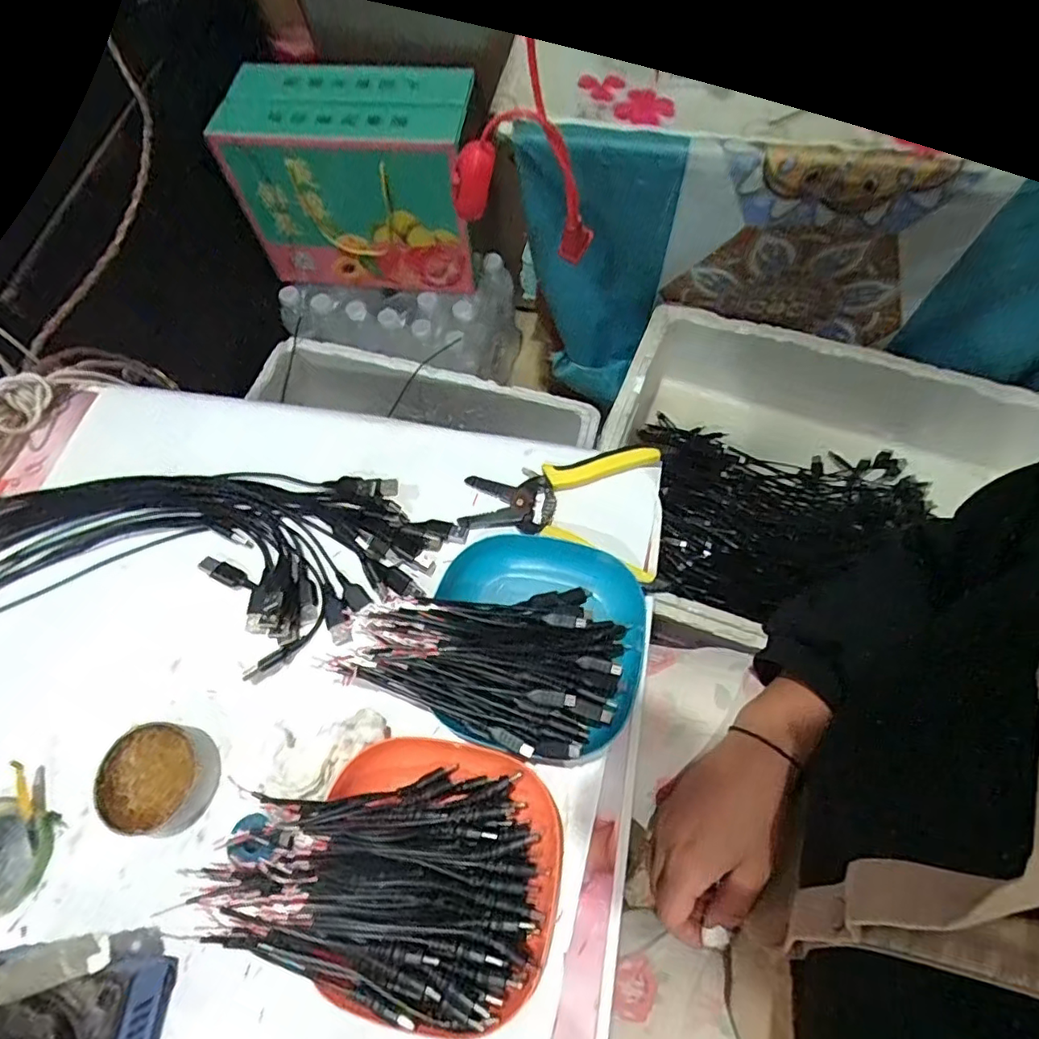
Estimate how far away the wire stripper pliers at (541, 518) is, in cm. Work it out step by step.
Edges: (458, 523), (660, 452)
Actual size parallel to the image plane ≈ 16.3 cm
Size in pixels = √((660 - 458)² + (523 - 452)²) = 214 px
Focal length ≈ 570 px
Depth = focal length · actual size / size in pixels = 570 · 16.3 / 214 = 43.4 cm
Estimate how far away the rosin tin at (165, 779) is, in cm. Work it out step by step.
Edges: (94, 779), (219, 779)
Actual size parallel to the image plane ≈ 8.1 cm
Size in pixels = 219 - 94 = 125 px
Depth = focal length · actual size / size in pixels = 570 · 8.1 / 125 = 36.9 cm
